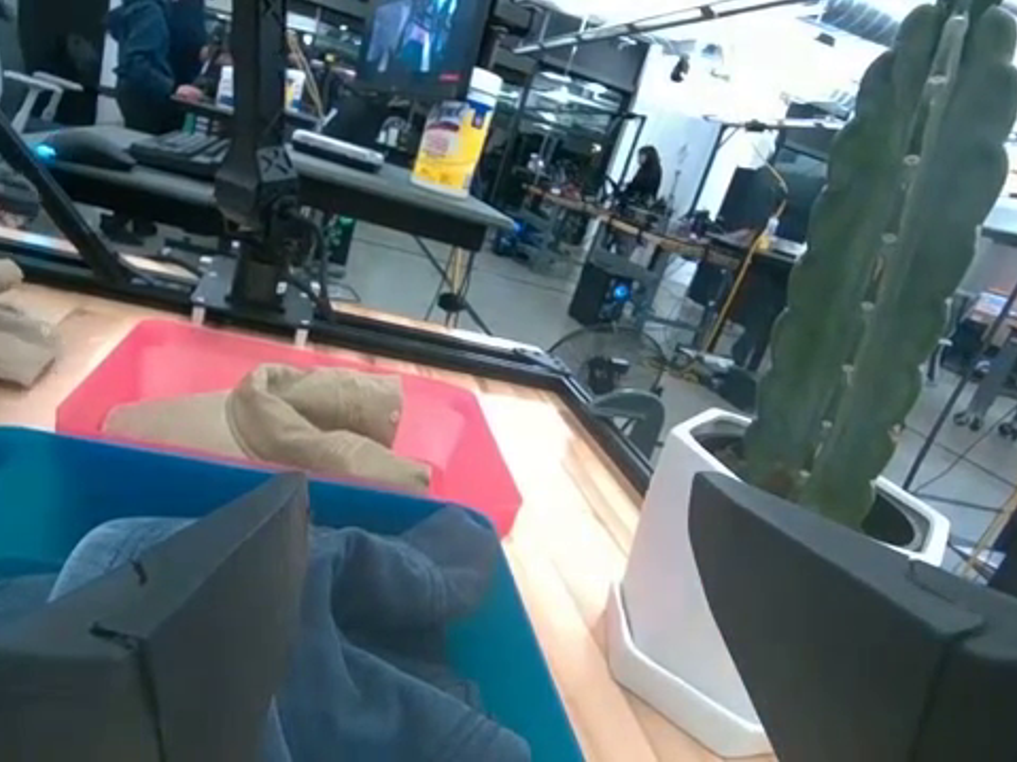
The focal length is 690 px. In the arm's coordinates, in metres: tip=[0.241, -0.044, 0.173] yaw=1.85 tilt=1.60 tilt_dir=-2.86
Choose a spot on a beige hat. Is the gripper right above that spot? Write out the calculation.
Beige hat: at (302, 419)
Going straight down, the gripper lands: below the image
Error right in the image ≈ -0.060 m
Error up in the image ≈ 0.272 m
Image right, in the arm's axes = (cos(yaw), sin(yaw)) = (cos(1.85), sin(1.85)) = (-0.276, 0.961)
Image up, in the arm's axes = (-sin(yaw), cos(yaw)) = (-0.961, -0.276)
Move = error right × image right + error up × image up = -0.060 × (-0.276, 0.961) + 0.272 × (-0.961, -0.276) = (-0.245, -0.133) m
Target = tip + move = (0.241, -0.044) + (-0.245, -0.133) = (-0.004, -0.177) m
Distance to move = √((-0.245)² + (-0.133)²) = 0.279 m
Lined up (within 0.02 m)? 0.279 ≥ 0.02, so no
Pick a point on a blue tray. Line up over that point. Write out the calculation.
Blue tray: at (1, 506)
Going straight down, the gripper lands: below the image
Error right in the image ≈ -0.181 m
Error up in the image ≈ 0.190 m
Image right, in the arm's axes = (cos(yaw), sin(yaw)) = (cos(1.85), sin(1.85)) = (-0.276, 0.961)
Image up, in the arm's axes = (-sin(yaw), cos(yaw)) = (-0.961, -0.276)
Move = error right × image right + error up × image up = -0.181 × (-0.276, 0.961) + 0.190 × (-0.961, -0.276) = (-0.133, -0.226) m
Target = tip + move = (0.241, -0.044) + (-0.133, -0.226) = (0.108, -0.270) m
Distance to move = √((-0.133)² + (-0.226)²) = 0.262 m
Lined up before moving (within 0.02 m)? 0.262 ≥ 0.02, so no
